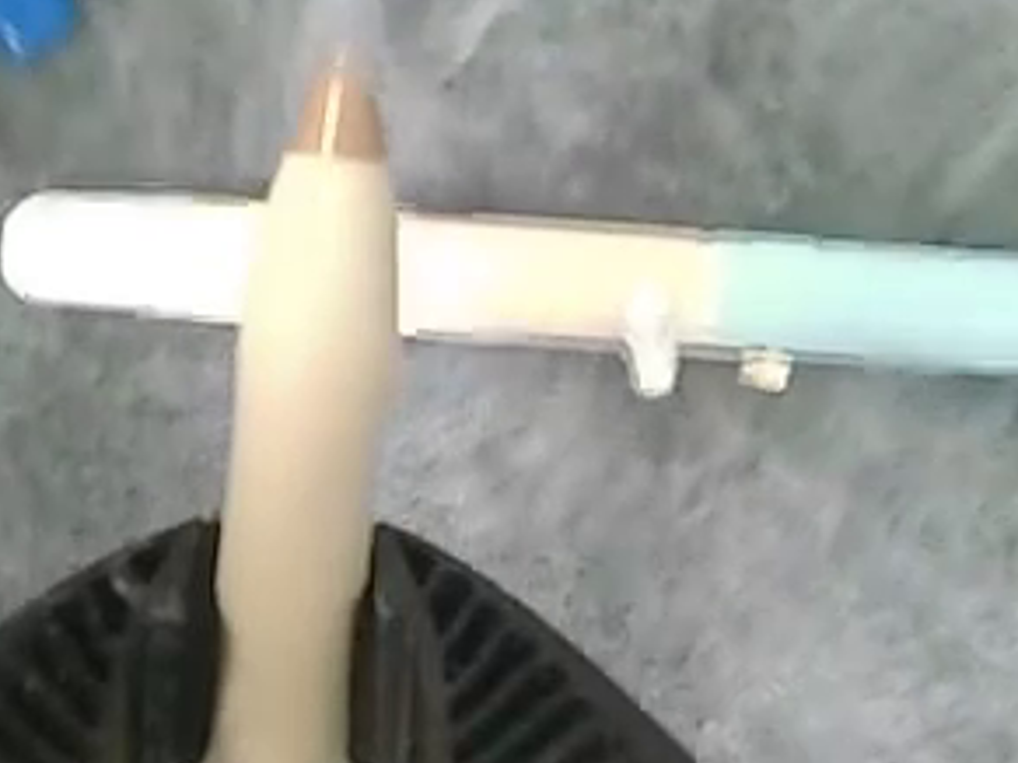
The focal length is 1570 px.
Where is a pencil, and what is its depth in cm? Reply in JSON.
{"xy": [316, 334], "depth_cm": 12.1}
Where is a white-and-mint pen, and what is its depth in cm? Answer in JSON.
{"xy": [652, 292], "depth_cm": 15.6}
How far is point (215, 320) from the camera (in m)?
0.170
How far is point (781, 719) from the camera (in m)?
0.186
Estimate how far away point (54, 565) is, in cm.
17.9
